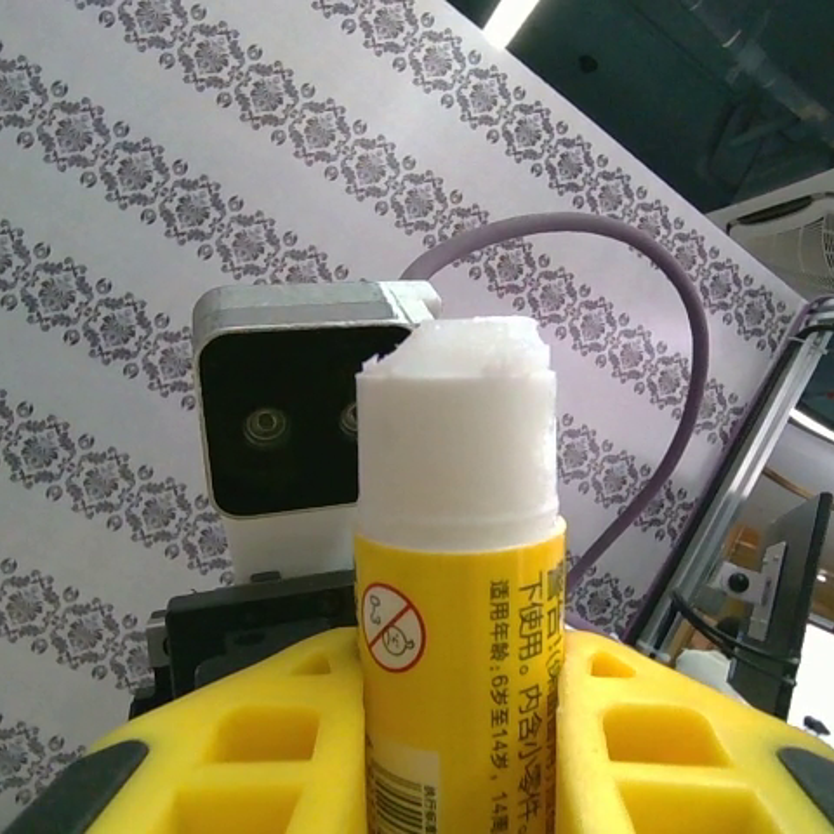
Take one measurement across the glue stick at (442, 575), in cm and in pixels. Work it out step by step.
True size ~ 2.4 cm
Endpoints: (357, 575), (563, 575)
Size in the image = 563 - 357 = 206 px
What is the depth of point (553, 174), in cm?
74.9
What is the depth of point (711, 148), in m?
3.13
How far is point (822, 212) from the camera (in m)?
2.62
